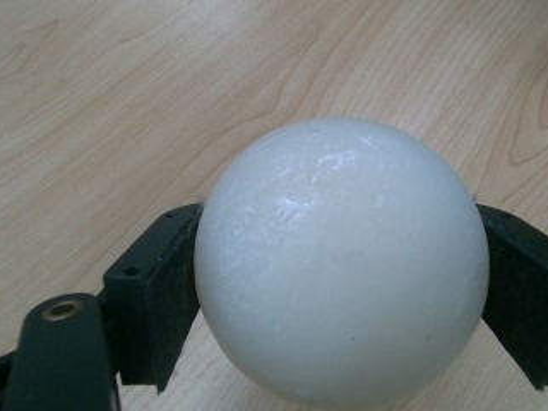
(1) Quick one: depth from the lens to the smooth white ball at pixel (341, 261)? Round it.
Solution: 7 centimeters from the camera.
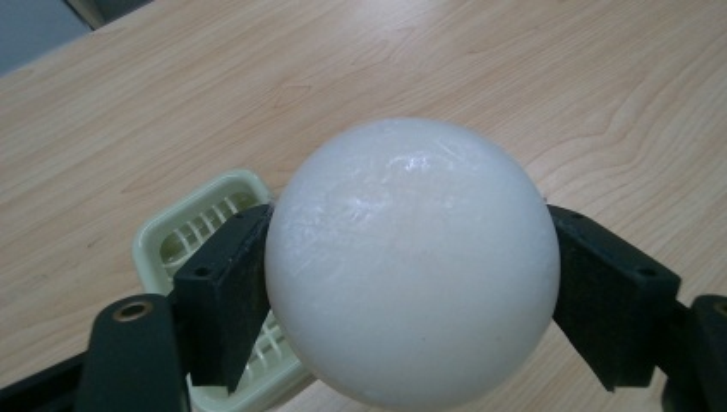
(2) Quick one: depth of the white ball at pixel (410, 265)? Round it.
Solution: 7 centimeters from the camera.
